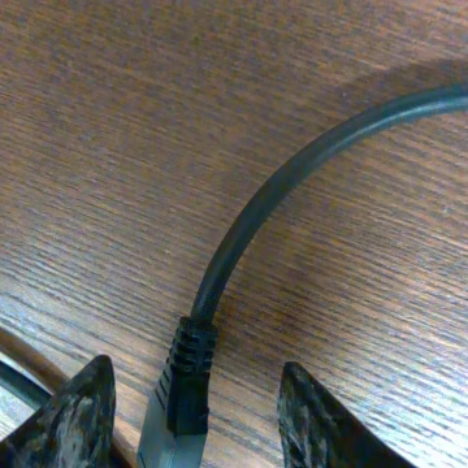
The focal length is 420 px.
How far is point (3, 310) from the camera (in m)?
0.127
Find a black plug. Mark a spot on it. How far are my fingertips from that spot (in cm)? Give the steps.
Where the fingertips would meet: at (198, 387), depth ~ 9.5 cm
Black plug: at (174, 429), depth ~ 9.8 cm
Forward = object depth - fingertip depth = 9.8 - 9.5 = 0.3 cm
Right of the fingertips ~ -0.5 cm
Down from the fingertips ~ 1.1 cm
Distance = sqrt(forward**2 + right**2 + down**2) = sqrt(0.3**2 + (-0.5)**2 + 1.1**2) = 1.2 cm
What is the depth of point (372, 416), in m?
0.105
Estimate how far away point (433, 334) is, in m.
0.100
